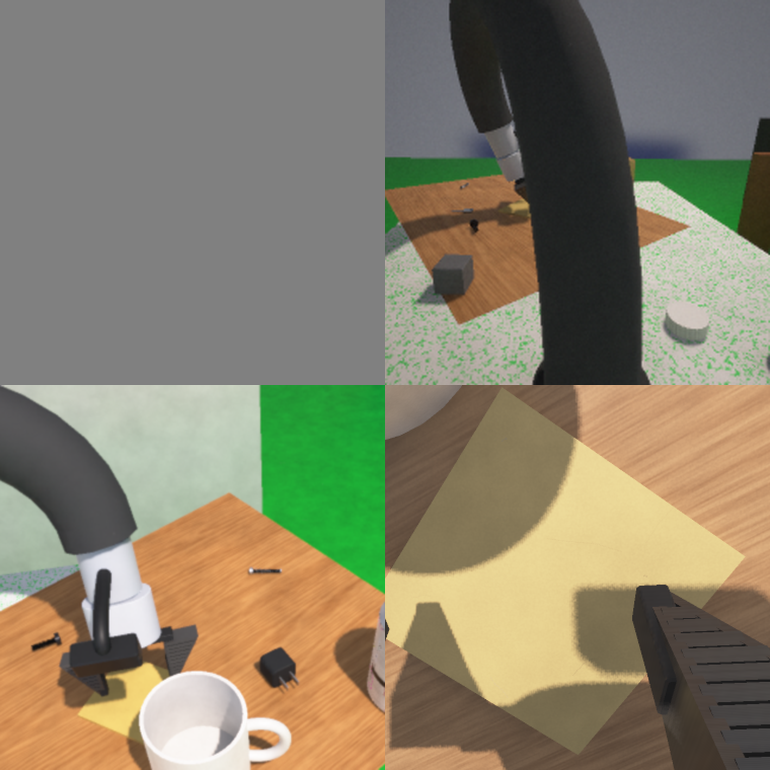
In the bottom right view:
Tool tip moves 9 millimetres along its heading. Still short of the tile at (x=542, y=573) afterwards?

Yes.

